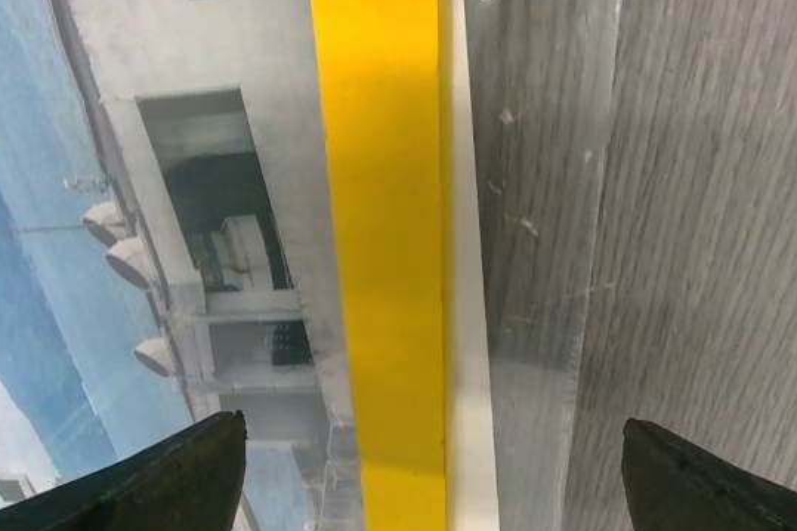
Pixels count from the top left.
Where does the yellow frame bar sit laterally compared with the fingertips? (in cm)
Left: 0.7 cm
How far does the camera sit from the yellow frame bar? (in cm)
Around 10.5 cm
